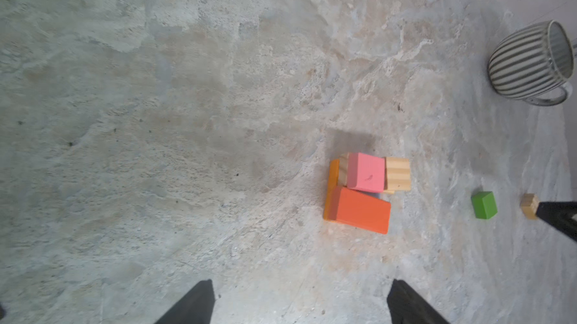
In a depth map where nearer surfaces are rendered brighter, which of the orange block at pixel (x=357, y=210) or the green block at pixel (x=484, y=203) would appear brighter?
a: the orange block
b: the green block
a

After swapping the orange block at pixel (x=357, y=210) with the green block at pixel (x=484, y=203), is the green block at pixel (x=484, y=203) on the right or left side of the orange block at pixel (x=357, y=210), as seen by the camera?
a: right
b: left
b

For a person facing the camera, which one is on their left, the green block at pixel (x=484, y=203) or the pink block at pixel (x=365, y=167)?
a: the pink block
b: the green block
b

